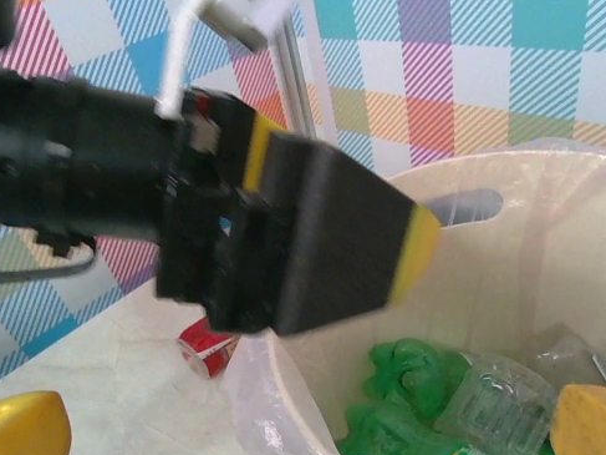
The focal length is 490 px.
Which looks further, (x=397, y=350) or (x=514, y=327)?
(x=514, y=327)

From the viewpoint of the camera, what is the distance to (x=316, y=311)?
0.15 metres

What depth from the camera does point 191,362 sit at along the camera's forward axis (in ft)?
2.04

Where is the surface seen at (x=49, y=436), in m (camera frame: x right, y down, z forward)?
(-0.046, 0.037, 0.086)

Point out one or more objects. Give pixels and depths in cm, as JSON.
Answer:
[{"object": "bin", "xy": [530, 241], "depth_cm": 36.0}]

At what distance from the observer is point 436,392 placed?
0.35 metres

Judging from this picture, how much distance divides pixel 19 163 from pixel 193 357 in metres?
0.48

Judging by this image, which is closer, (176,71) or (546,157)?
(176,71)

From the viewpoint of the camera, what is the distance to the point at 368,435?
283mm

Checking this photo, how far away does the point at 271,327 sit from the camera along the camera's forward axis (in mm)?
152

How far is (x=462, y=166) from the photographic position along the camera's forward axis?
340mm

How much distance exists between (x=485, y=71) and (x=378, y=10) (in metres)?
0.19

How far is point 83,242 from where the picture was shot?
0.598 ft

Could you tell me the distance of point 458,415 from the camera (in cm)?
32.7

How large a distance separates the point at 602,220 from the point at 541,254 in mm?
51

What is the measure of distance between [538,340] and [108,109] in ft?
1.24

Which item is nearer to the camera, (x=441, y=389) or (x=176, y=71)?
(x=176, y=71)

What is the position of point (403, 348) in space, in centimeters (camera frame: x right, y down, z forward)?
(7.5, 9.0, 36.6)
